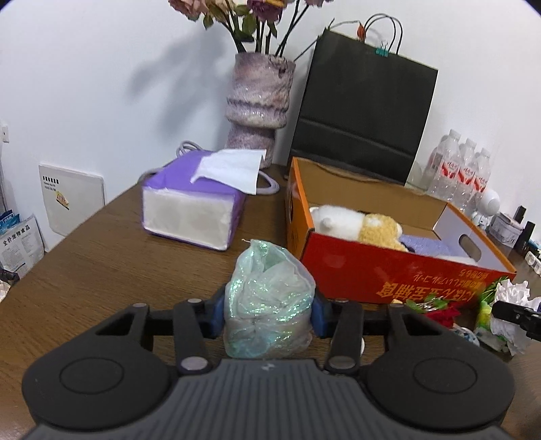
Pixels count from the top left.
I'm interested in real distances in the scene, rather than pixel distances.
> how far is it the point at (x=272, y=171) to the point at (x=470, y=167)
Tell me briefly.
Estimated: 51.9 cm.
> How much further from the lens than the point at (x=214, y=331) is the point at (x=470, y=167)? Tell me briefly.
About 38.9 cm.
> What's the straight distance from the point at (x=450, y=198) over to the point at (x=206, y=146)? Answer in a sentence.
I'd say 65.6 cm.
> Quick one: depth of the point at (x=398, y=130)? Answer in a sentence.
Its depth is about 43.2 cm.
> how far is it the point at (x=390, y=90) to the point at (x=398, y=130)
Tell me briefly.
8.3 cm
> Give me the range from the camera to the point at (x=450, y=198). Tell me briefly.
Approximately 53.6 cm.
